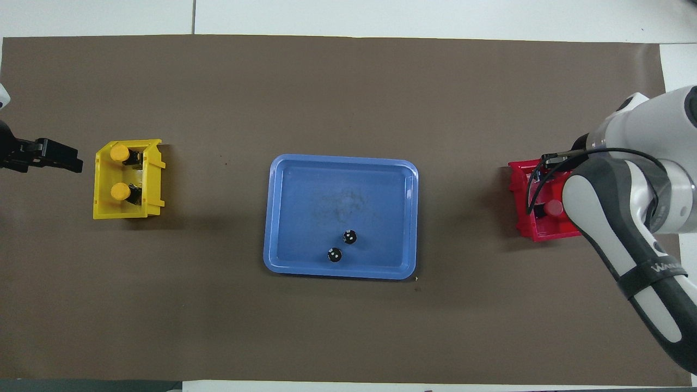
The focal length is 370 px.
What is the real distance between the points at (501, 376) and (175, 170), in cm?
86.0
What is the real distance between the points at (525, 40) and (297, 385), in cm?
95.5
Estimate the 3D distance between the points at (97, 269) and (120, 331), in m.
0.149
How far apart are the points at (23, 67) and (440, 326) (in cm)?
115.3
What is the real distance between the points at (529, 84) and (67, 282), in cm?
115.8
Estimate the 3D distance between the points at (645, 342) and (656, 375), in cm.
7.4
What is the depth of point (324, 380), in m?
0.813
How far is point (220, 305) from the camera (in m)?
0.830
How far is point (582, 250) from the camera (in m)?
0.844
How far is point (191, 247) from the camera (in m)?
0.842
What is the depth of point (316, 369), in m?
0.814
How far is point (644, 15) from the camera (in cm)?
91.3
